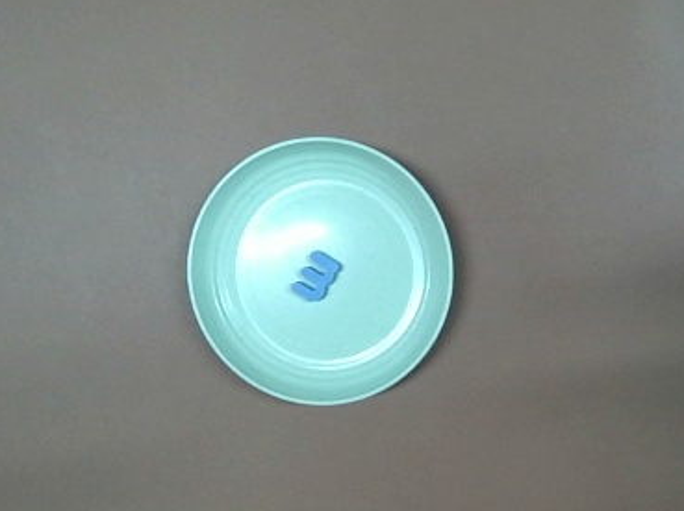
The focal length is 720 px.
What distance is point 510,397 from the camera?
1.797 ft

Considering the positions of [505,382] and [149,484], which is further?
[149,484]

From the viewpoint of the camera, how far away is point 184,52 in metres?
0.578

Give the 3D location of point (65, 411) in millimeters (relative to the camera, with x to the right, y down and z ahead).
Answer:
(-224, 129, 599)

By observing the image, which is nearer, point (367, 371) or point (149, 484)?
point (367, 371)

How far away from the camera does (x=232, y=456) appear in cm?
58.0

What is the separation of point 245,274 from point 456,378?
18.3 centimetres

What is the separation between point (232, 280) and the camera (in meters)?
0.568

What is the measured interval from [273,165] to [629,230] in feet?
0.899

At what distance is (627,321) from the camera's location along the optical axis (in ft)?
1.754

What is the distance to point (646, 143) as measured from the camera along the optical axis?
531mm

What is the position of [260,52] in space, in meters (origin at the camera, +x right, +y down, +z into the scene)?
(-0.060, -0.152, 0.570)

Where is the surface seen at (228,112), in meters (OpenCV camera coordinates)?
(-0.085, -0.108, 0.574)

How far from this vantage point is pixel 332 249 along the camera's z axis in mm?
560

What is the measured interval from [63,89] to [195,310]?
0.663 ft

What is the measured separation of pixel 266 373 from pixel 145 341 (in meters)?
0.105

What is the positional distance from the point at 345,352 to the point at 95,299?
8.09 inches

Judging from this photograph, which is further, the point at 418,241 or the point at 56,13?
the point at 56,13

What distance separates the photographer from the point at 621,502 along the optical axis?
1.765 ft

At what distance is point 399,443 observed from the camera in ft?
1.841

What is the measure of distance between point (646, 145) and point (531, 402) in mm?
215
